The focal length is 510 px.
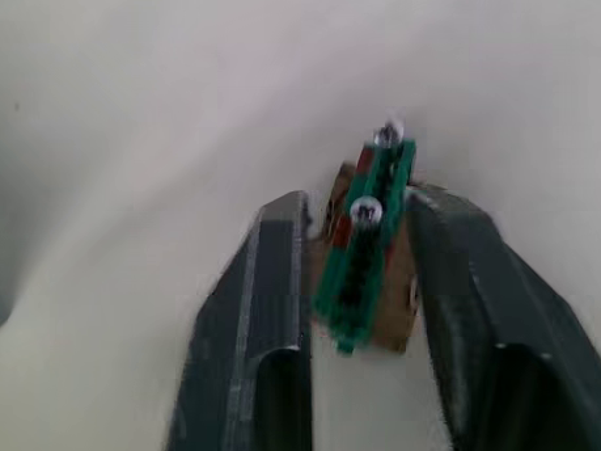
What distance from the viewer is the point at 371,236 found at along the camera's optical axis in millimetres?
109

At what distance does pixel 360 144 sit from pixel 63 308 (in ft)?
0.288

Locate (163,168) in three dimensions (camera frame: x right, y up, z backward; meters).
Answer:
(-0.039, 0.016, -0.144)

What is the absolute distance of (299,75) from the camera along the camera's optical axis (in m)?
0.154

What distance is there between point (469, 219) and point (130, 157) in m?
0.102

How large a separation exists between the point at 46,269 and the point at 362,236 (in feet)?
0.273

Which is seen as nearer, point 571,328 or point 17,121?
point 571,328

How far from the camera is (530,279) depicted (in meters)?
0.071

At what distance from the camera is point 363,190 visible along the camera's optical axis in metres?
0.117

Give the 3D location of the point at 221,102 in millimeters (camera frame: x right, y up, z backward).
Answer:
(-23, 37, -152)

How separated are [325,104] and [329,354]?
72mm

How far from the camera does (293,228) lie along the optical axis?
0.277ft

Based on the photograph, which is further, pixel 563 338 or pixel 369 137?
pixel 369 137

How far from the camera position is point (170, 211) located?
0.138 m

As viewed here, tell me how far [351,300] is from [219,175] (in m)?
0.056

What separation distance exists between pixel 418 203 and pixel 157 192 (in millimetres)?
75

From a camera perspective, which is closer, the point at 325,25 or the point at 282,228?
the point at 282,228

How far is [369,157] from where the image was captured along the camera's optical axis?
0.402 feet

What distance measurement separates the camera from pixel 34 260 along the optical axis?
135 mm

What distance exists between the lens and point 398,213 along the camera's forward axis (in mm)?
116

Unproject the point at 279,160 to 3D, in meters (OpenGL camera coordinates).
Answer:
(-0.006, 0.018, -0.142)
